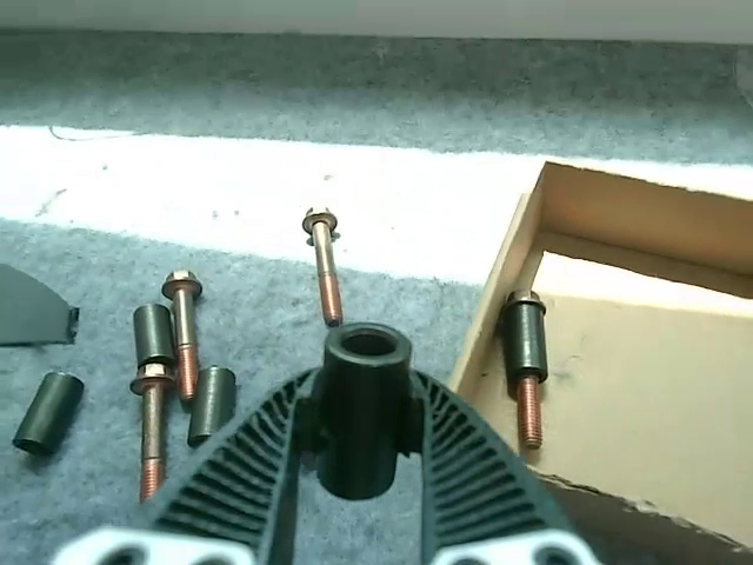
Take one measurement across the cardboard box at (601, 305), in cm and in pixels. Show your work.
Actual span ≈ 16.1 cm
Opposite edges: (601, 172), (601, 532)
Span in the image = 532 − 172 = 360 px
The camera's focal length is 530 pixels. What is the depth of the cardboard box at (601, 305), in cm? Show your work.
Distance from the camera = focal length × actual span ÷ span in the image = 530 × 16.1 ÷ 360 = 23.7 cm
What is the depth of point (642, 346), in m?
0.252
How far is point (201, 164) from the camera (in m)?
0.362
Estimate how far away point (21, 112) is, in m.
0.418
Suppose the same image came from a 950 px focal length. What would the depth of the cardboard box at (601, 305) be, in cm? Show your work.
Distance from the camera = focal length × actual span ÷ span in the image = 950 × 16.1 ÷ 360 = 42.5 cm
